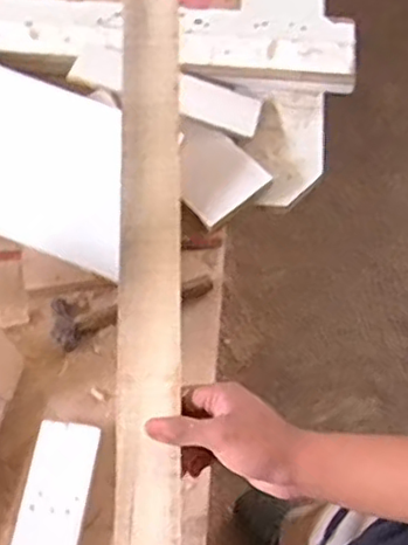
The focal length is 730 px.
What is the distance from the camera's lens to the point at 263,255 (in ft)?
5.472

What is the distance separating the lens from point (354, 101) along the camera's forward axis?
1804 millimetres

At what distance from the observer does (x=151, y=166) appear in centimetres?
65.9

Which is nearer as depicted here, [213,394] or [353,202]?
[213,394]

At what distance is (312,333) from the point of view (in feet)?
5.252

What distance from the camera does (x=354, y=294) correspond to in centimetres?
163.5

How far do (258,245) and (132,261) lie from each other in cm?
105.2

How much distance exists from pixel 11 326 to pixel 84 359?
3.71 inches

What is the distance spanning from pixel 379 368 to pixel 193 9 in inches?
34.48

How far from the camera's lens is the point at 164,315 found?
619 millimetres

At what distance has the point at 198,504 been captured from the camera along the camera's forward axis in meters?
0.741

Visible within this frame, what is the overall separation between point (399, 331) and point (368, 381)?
140 mm

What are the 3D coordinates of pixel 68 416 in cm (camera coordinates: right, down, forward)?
(-14.7, 15.6, 78.3)

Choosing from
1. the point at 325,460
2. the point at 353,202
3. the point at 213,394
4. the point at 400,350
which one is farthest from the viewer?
the point at 353,202

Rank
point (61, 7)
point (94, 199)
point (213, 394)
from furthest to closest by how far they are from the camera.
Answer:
1. point (61, 7)
2. point (94, 199)
3. point (213, 394)

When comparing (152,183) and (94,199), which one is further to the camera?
(94,199)

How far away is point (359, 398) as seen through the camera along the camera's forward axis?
1.529 metres

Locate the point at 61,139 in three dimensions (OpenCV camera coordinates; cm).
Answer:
(-16.8, -15.6, 86.9)

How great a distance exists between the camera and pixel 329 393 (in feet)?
5.068

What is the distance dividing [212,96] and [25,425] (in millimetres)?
478

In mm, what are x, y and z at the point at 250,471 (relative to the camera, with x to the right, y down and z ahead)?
(37, 158, 570)

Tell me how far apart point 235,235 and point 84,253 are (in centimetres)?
89.3

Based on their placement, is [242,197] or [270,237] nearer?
[242,197]
